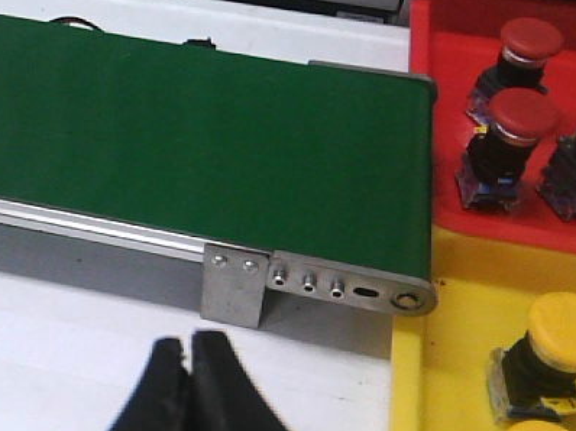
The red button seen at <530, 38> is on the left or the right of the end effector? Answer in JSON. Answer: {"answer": "right"}
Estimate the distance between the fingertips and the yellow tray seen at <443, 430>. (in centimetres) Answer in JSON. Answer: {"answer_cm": 28.9}
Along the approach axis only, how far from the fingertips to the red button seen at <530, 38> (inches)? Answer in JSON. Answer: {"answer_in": 14.1}
